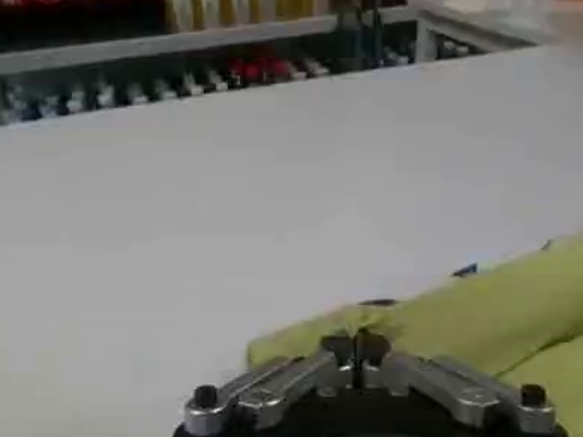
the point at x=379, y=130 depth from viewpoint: 50 cm
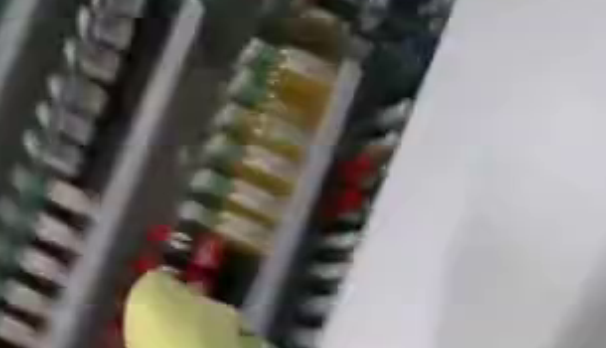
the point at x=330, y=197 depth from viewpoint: 153 cm
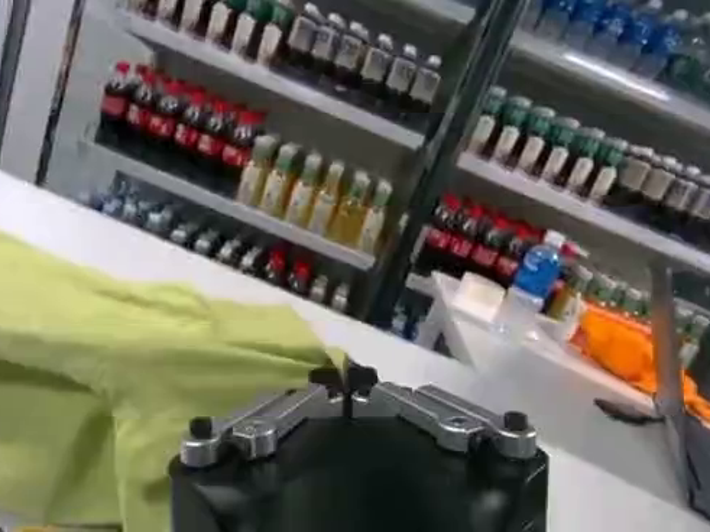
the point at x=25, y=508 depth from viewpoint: 21 cm
